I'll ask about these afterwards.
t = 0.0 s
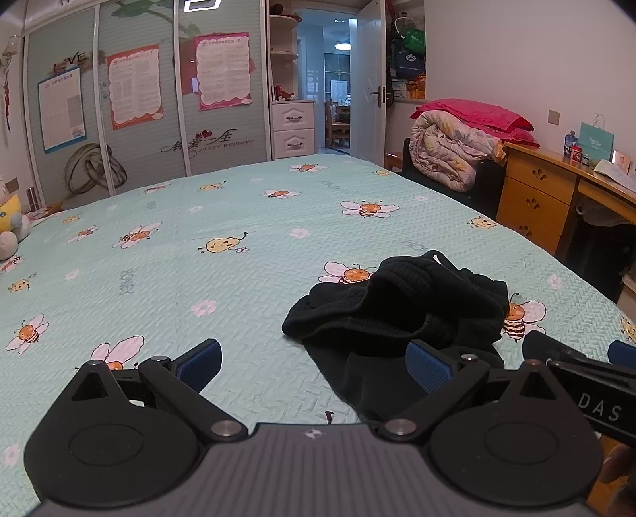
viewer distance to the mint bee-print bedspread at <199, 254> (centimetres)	70
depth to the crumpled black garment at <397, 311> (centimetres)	37
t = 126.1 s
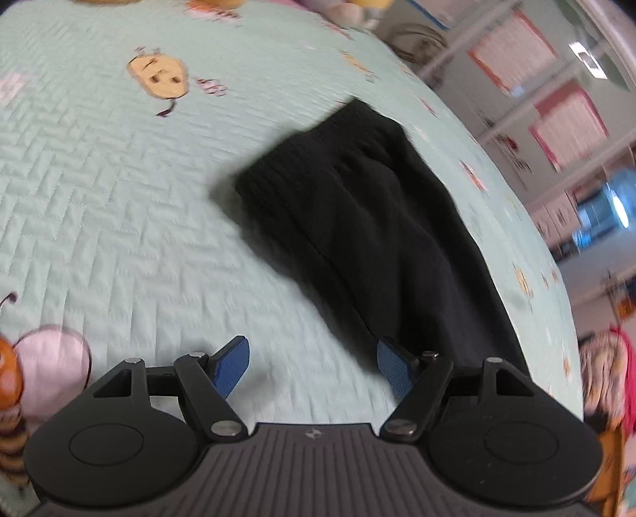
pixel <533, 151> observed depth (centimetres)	161
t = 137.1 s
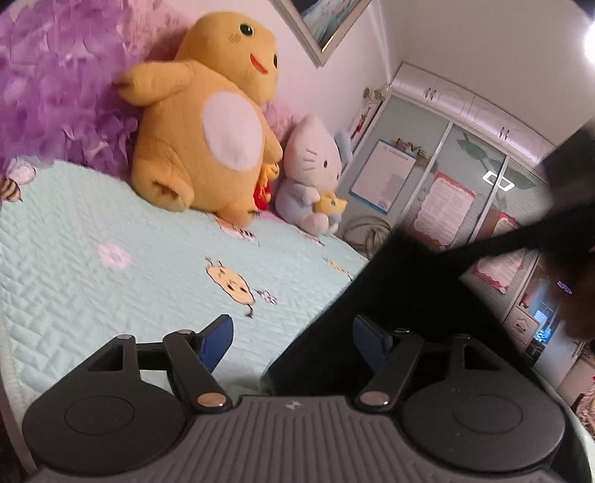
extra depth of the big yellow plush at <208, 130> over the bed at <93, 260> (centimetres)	29
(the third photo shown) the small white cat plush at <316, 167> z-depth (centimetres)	123
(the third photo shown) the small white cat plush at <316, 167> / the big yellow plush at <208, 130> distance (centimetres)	76
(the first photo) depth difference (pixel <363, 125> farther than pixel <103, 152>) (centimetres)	103
